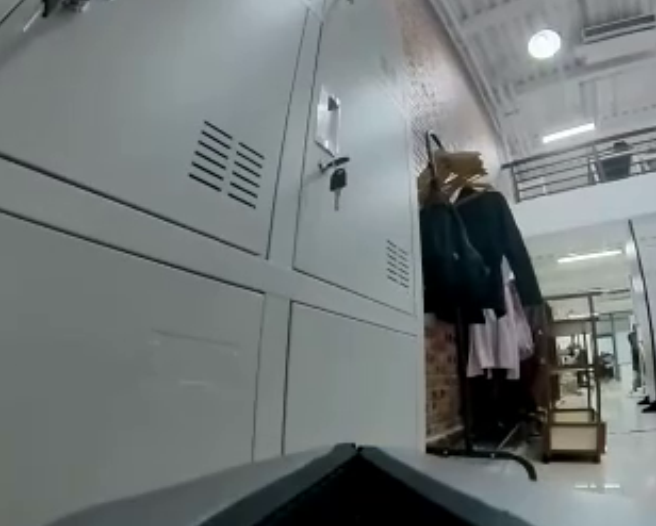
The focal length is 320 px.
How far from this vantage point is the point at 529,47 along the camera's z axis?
3.662 metres

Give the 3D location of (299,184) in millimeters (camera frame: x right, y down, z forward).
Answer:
(-31, -83, 337)

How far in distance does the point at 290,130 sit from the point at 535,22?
17.442 ft

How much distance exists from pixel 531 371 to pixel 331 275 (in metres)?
2.131

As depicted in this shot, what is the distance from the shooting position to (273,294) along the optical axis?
27.8cm

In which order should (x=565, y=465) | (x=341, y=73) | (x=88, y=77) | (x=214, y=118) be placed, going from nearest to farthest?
(x=88, y=77) < (x=214, y=118) < (x=341, y=73) < (x=565, y=465)

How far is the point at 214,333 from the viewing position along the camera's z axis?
0.743ft

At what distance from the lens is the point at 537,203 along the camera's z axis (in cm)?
404.2

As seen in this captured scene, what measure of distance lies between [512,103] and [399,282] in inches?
206.67

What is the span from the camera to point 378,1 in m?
0.711

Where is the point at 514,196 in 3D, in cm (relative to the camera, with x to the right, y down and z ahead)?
(292.2, -110.2, 459.5)

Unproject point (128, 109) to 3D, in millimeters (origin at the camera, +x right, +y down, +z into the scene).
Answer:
(-145, -113, 209)

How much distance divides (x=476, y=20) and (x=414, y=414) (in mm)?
5217

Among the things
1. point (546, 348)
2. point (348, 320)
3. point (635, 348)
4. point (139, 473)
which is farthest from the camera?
point (635, 348)

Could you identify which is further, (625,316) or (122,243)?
(625,316)

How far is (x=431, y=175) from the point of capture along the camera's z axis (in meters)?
1.412

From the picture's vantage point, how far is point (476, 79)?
13.944 ft

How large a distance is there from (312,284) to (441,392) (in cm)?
148.6

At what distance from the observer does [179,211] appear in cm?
22.7

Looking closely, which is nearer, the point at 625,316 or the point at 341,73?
the point at 341,73

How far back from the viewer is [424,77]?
99.87 inches

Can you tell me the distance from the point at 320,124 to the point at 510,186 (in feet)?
17.342

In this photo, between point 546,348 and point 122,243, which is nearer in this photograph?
point 122,243
